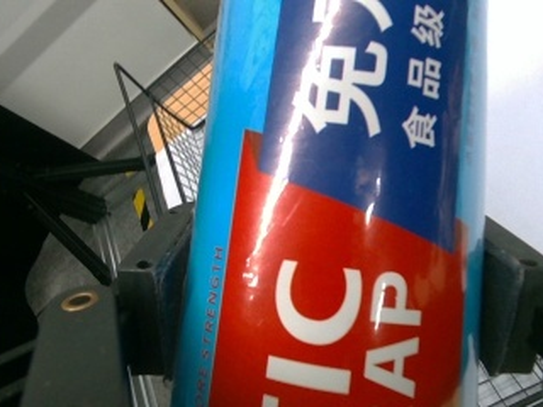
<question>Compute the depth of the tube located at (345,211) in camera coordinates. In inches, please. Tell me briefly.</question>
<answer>In this image, the depth of the tube located at (345,211) is roughly 2.3 inches.</answer>
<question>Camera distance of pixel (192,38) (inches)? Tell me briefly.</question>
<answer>Pixel (192,38) is at a depth of 53.9 inches.</answer>
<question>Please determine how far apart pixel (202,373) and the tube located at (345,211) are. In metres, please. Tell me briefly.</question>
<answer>As the crow flies, pixel (202,373) to the tube located at (345,211) is 0.038 metres.</answer>
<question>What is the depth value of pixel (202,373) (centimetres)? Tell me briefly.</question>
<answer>Seen from the camera, pixel (202,373) lies at a depth of 6.5 centimetres.</answer>
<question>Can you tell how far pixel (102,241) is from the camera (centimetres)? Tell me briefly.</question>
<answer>Along the camera's viewing axis, pixel (102,241) is 136.1 centimetres out.</answer>
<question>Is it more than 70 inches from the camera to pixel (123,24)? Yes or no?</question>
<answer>No</answer>
